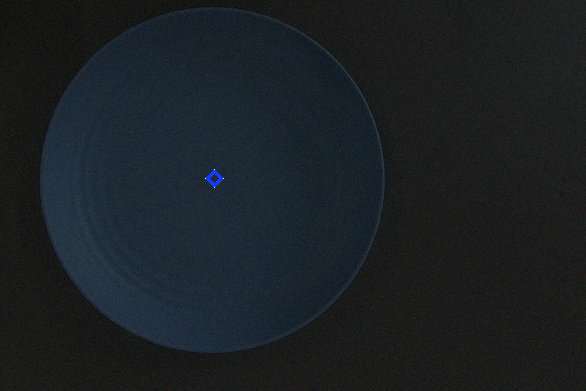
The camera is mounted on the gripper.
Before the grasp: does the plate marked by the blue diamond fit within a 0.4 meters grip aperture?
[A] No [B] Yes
B
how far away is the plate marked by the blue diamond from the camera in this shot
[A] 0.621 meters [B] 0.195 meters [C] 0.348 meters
C
